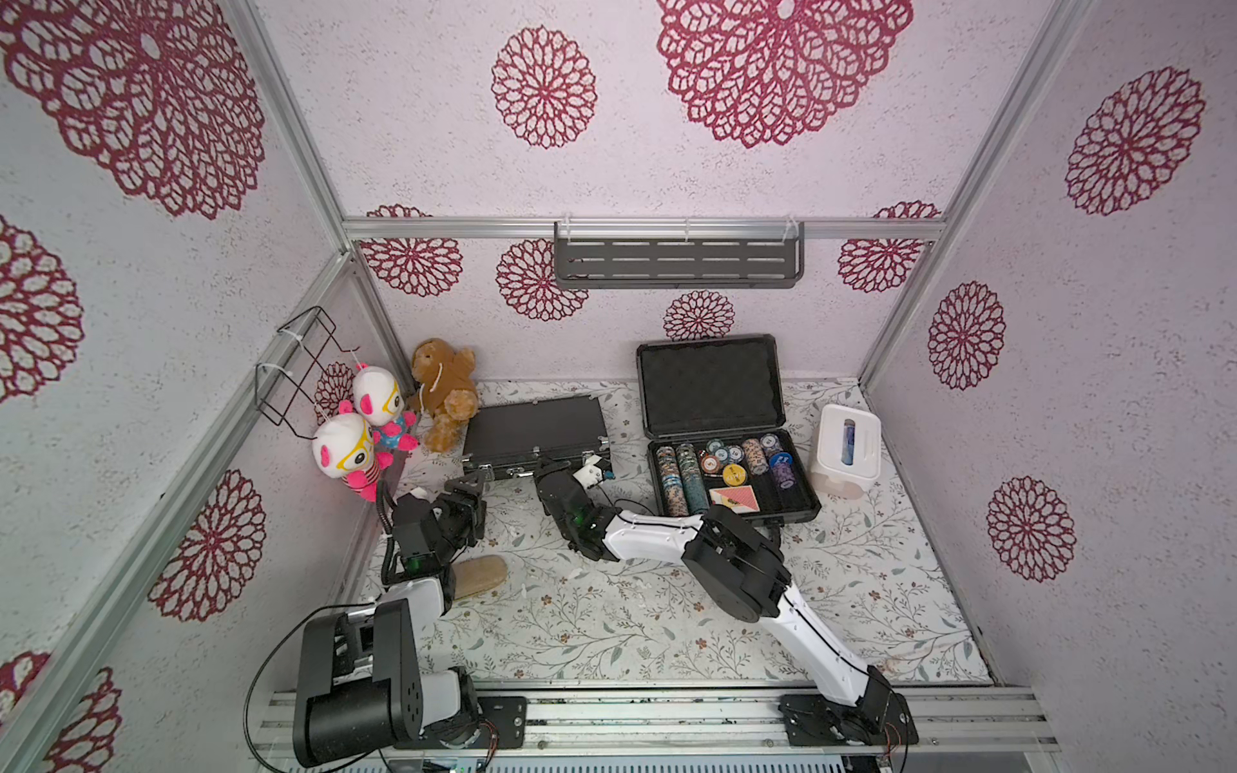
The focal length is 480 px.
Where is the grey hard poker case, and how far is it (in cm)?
(712, 415), 108.8 cm
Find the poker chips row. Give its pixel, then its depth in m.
(685, 472), 1.019 m
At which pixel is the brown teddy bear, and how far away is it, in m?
(444, 386), 1.112 m
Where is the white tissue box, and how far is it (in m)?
(848, 444), 1.047 m
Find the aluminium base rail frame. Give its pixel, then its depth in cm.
(504, 712), 76.5 cm
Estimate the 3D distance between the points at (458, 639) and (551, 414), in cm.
49.5
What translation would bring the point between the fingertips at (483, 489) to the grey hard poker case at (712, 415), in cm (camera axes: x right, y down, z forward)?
46.8, -14.5, 18.4
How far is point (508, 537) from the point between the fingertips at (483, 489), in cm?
12.7
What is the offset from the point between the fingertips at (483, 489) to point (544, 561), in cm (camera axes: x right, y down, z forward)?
11.1, 14.5, 3.2
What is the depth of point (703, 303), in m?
1.115
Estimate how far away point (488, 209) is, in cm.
93.3
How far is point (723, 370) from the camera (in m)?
1.098
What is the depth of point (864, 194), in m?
0.919
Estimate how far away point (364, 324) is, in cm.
108.9
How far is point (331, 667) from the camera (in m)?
0.440
